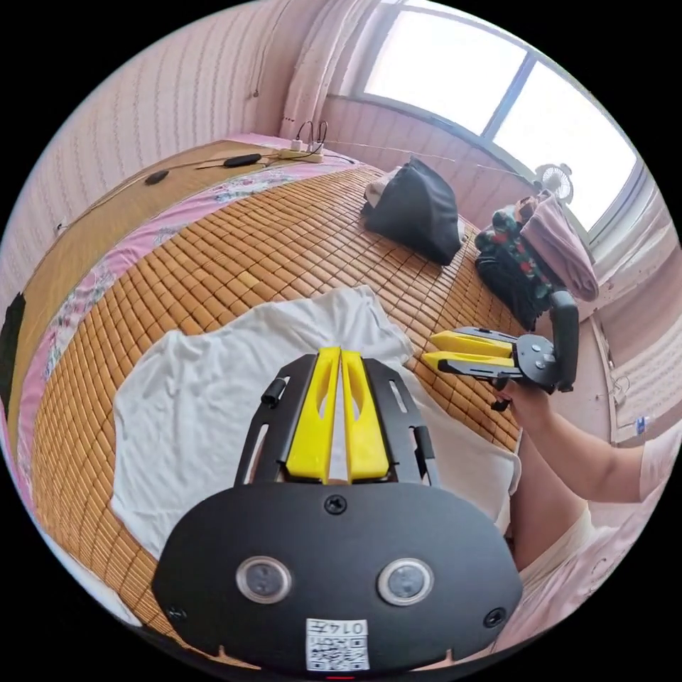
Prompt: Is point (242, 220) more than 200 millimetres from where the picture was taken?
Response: Yes.

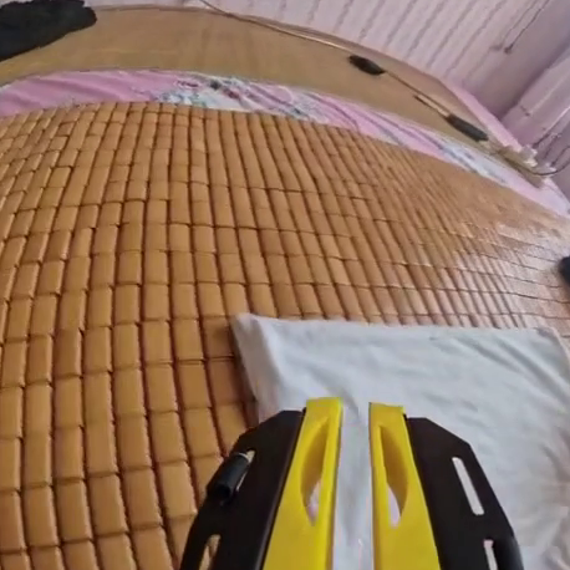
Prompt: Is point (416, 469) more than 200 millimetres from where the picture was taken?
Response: No.

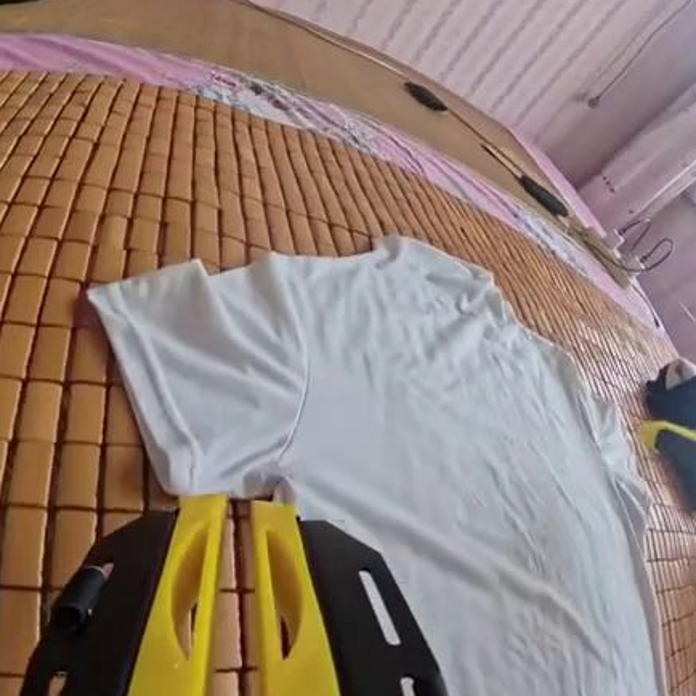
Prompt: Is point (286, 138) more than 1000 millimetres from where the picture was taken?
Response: No.

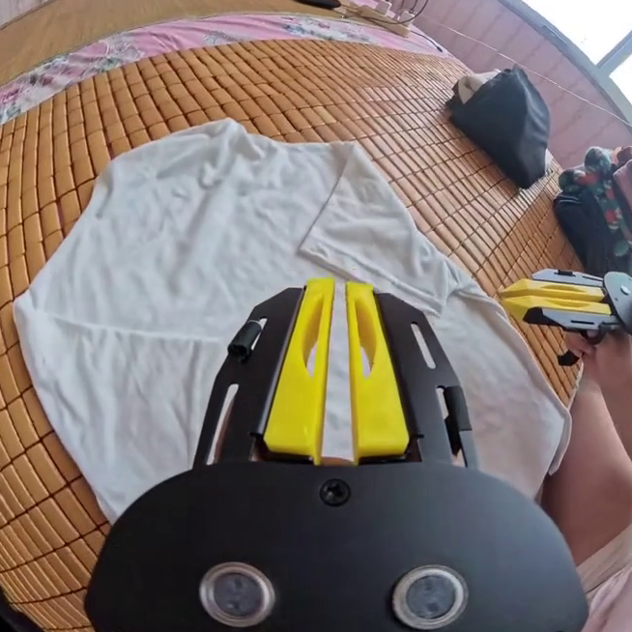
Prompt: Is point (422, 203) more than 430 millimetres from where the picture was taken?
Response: No.

